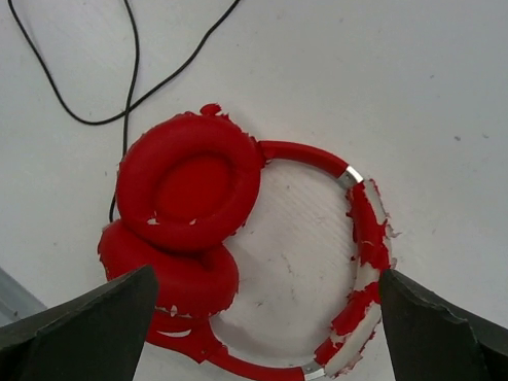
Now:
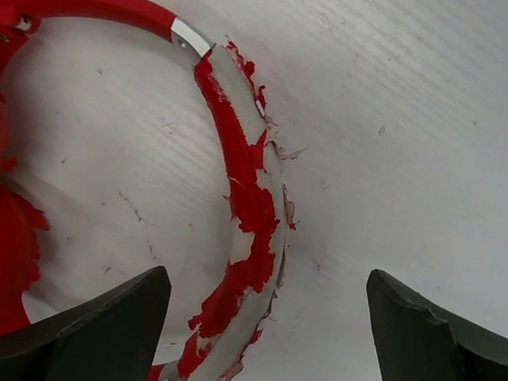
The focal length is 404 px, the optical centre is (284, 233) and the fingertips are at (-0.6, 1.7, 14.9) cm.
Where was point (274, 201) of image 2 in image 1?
[388, 254]
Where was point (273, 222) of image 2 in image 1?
[388, 266]
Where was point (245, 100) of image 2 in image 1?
[377, 204]
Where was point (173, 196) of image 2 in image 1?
[313, 258]
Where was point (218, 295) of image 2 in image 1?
[349, 309]
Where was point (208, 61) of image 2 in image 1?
[362, 184]
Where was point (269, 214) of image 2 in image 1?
[387, 261]
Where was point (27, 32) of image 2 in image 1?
[266, 164]
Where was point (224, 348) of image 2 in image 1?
[354, 341]
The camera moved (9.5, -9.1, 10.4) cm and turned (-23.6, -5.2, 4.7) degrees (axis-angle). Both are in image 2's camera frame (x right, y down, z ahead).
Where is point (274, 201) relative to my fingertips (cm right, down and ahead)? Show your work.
Same point in image 1: (388, 254)
Lens distortion: small
Without the rotation = (388, 254) rotated by (23.6, 5.2, -4.7) degrees = (432, 67)
Shift in x = 432 − 274 = 158 px
Pixels from centre = 432 − 284 = 148 px
Depth = (focal length × move right − pixels from centre × move ahead) ÷ shift = (404 × 9.5 − 148 × 10.4) ÷ 158 = (3838 − 1539.2) ÷ 158 = 2298.8 ÷ 158 = 14.5 cm
Right of the camera = (x − centre x) × depth ÷ focal length = (274 − 284) × 14.5 ÷ 404 = -0.4 cm
Down from the camera = (y − centre y) × depth ÷ focal length = (201 − 233) × 14.5 ÷ 404 = -1.1 cm
From the fingertips = (right, down, depth) − fingertips = (-0.4, -1.1, 14.5) − (-0.6, 1.7, 14.9) = (0.2, -2.8, -0.4) cm
Would closing now pinch that exact spot? no
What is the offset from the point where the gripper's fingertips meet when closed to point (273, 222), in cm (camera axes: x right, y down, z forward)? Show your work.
Same point in image 1: (388, 266)
Lens distortion: small
Without the rotation = (388, 266) rotated by (23.6, 5.2, -4.7) degrees = (431, 82)
Shift in x = 431 − 273 = 158 px
Pixels from centre = 431 − 284 = 147 px
Depth = (focal length × move right − pixels from centre × move ahead) ÷ shift = (404 × 9.5 − 147 × 10.4) ÷ 158 = (3838 − 1528.8) ÷ 158 = 2309.2 ÷ 158 = 14.6 cm
Right of the camera = (x − centre x) × depth ÷ focal length = (273 − 284) × 14.6 ÷ 404 = -0.4 cm
Down from the camera = (y − centre y) × depth ÷ focal length = (222 − 233) × 14.6 ÷ 404 = -0.4 cm
From the fingertips = (right, down, depth) − fingertips = (-0.4, -0.4, 14.6) − (-0.6, 1.7, 14.9) = (0.2, -2.1, -0.3) cm
Would closing now pinch that exact spot? maybe
